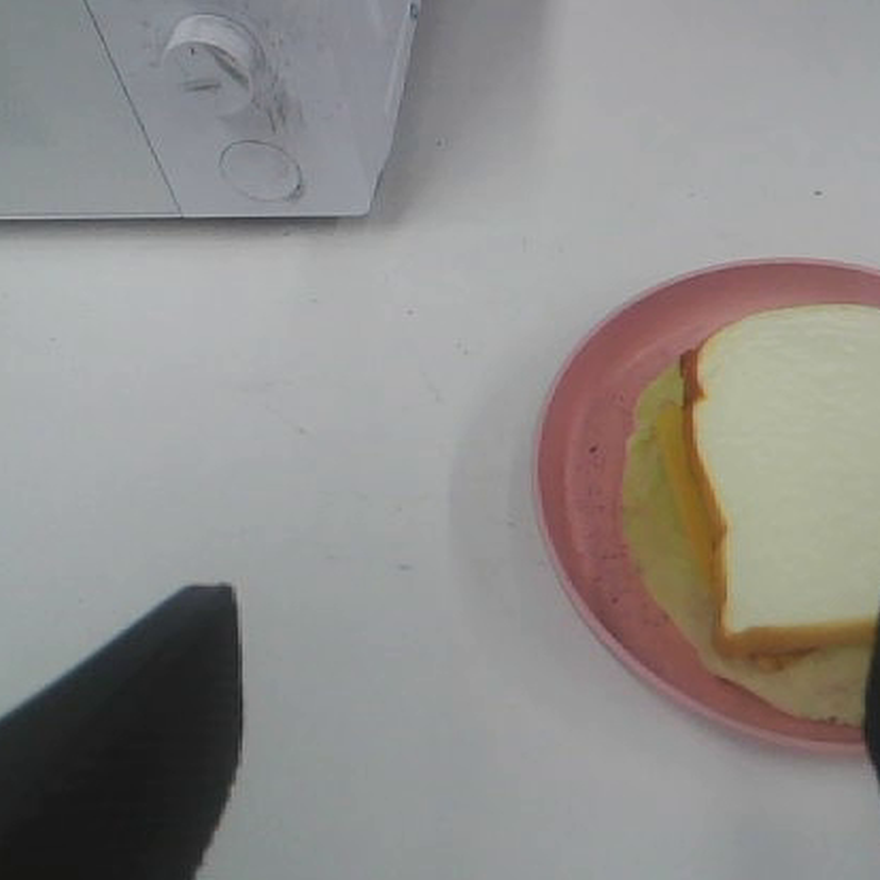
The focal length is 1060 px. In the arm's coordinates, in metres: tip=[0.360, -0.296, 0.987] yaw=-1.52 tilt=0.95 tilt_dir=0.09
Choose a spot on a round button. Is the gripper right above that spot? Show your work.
Round button: pixel (260, 168)
Going straight down, the gripper lands: below the picture
Offset right in the picture: about -0.139 m
Offset up in the picture: about 0.312 m
Picture right, in the arm's axes = (cos(yaw), sin(yaw)) = (cos(-1.52), sin(-1.52)) = (0.051, -0.999)
Picture up, in the arm's axes = (-sin(yaw), cos(yaw)) = (0.999, 0.051)
Move = offset right * picture right + offset up * picture up = -0.139 * (0.051, -0.999) + 0.312 * (0.999, 0.051) = (0.305, 0.155) m
New position = tip + move = (0.360, -0.296) + (0.305, 0.155) = (0.665, -0.141) m
Length of the move = sqrt(0.305^2 + 0.155^2) = 0.342 m
Lined up (within 0.02 m)? 0.342 >= 0.02, so no
